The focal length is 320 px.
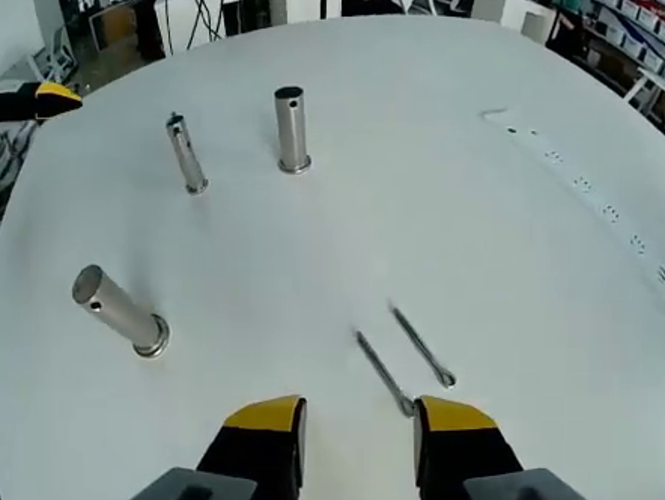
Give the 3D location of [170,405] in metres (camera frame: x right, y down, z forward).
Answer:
(-0.086, 0.081, 0.138)

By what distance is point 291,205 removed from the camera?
0.218 m

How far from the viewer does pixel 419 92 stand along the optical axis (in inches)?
12.93

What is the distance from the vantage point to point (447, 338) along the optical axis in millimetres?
163

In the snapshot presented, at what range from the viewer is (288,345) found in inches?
6.33

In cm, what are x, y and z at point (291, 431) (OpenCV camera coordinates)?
(-1.3, 5.5, 8.6)

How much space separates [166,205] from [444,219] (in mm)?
206

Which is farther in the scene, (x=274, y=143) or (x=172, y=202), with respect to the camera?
(x=274, y=143)

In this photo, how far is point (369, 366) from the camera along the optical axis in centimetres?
15.5

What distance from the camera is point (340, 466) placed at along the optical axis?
0.125 meters

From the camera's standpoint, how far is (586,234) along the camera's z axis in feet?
0.687

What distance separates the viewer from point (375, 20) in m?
0.544

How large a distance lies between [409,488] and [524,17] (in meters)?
3.971

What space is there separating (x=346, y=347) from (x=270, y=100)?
0.269m

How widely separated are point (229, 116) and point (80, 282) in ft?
0.781

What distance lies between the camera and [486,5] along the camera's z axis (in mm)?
2240

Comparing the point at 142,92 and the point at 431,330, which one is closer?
the point at 431,330

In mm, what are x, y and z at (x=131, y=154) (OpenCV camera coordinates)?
(-202, -97, 264)

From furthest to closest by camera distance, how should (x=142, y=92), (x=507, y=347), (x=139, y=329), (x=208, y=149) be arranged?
(x=142, y=92) > (x=208, y=149) > (x=507, y=347) > (x=139, y=329)

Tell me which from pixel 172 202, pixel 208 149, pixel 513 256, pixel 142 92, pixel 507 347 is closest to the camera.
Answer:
pixel 507 347

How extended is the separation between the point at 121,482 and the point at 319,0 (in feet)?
7.459

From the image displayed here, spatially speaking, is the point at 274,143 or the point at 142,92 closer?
the point at 274,143

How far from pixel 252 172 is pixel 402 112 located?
16.5 centimetres
